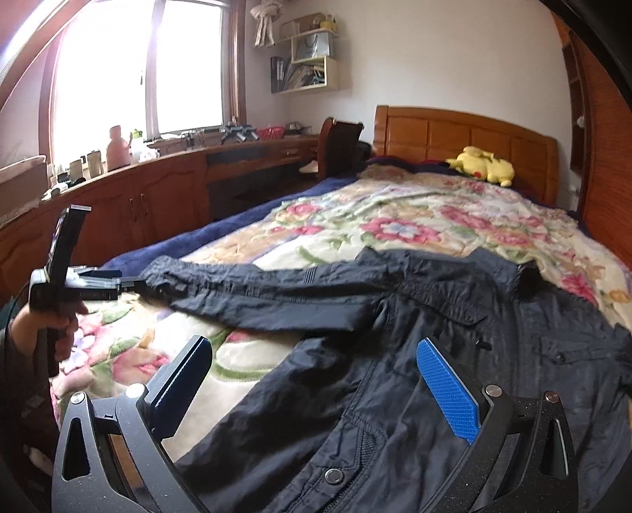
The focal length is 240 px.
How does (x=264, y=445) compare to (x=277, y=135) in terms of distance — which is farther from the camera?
(x=277, y=135)

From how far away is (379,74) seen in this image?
4.887ft

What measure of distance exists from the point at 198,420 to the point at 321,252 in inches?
14.43

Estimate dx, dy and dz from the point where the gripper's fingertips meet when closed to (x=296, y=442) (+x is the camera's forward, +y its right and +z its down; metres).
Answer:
(0.039, -0.019, 0.105)

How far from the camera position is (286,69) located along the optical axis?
64.51 inches

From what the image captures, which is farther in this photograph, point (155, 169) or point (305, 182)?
point (305, 182)

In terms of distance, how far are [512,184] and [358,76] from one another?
1.441 metres

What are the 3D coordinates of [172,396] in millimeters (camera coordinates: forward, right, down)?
(68, -51, 45)

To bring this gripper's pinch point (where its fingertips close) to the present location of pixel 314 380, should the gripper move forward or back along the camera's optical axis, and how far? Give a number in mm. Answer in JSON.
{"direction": "forward", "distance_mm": 91}

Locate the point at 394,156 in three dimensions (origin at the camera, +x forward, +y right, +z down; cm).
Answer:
(153.8, 51.5, -76.6)

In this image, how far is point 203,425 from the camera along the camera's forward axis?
0.582ft

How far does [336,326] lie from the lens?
0.274m

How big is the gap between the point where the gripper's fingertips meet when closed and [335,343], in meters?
0.140

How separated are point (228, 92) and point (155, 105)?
65.6 centimetres

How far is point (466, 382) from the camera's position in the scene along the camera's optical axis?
7.1 centimetres

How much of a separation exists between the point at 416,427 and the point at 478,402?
0.144 metres

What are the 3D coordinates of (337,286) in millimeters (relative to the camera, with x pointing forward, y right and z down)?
(334, 26, 23)

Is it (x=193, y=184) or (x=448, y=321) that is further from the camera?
(x=193, y=184)

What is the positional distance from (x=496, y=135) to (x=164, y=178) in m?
1.979

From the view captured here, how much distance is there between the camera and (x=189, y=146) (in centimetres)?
122.8

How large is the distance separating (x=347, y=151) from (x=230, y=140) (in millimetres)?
751

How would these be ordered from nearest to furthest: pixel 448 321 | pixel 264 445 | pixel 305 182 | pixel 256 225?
pixel 264 445 < pixel 448 321 < pixel 256 225 < pixel 305 182

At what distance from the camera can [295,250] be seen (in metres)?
0.494

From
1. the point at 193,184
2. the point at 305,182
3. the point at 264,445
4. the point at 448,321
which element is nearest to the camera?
the point at 264,445

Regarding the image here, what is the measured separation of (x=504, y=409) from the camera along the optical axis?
0.053 metres

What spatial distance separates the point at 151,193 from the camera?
852 mm

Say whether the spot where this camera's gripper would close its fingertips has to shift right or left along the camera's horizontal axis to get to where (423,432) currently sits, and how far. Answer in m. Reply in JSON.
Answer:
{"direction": "right", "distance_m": 0.086}
